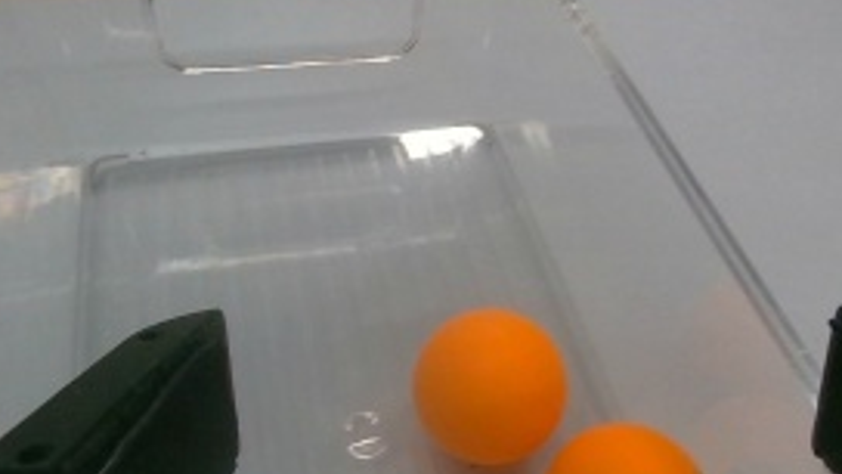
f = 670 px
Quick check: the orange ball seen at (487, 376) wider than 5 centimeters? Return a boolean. False
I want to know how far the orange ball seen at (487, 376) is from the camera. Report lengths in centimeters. 16.5
